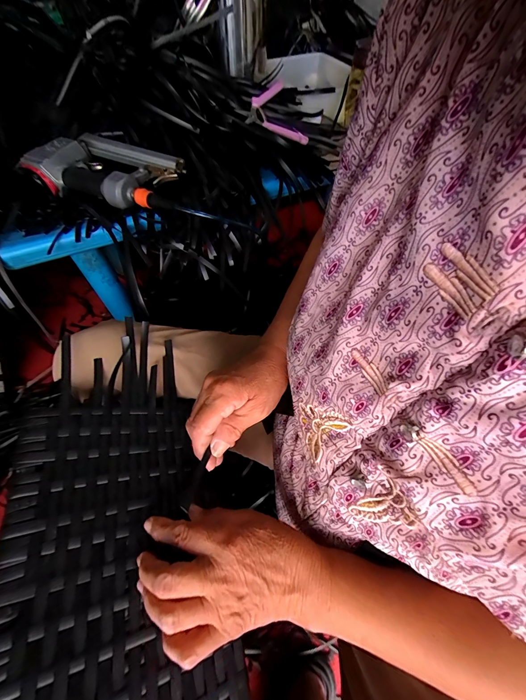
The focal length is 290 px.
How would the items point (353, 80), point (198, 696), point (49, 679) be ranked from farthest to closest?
1. point (353, 80)
2. point (198, 696)
3. point (49, 679)

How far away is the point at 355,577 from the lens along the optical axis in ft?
0.772

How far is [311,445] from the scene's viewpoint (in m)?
0.242

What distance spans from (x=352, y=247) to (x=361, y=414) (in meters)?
0.121

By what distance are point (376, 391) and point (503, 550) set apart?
0.096m

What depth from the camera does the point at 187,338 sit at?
0.383 m

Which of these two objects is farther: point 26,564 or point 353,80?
point 353,80

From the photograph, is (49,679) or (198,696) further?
(198,696)

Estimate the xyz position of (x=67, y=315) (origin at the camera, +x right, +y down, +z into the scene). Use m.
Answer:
(-0.720, -0.129, 1.049)

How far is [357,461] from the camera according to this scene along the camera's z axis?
8.53 inches

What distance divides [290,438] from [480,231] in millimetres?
250

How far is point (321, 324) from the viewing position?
0.233m

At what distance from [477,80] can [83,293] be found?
49.22 inches

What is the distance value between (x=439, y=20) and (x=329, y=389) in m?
0.212

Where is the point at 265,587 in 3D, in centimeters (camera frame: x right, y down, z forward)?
(0.2, 19.0, 22.8)

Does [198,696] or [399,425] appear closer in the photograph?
[399,425]

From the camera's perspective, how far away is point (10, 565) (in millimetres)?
220

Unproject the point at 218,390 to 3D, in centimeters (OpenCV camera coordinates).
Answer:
(-4.1, 3.7, 26.1)

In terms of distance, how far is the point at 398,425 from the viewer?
17.6 centimetres

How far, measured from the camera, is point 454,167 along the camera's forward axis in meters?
0.142

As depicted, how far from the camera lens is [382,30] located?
16.7 cm

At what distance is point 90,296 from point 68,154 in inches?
25.24

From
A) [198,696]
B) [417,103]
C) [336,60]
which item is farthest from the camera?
[336,60]
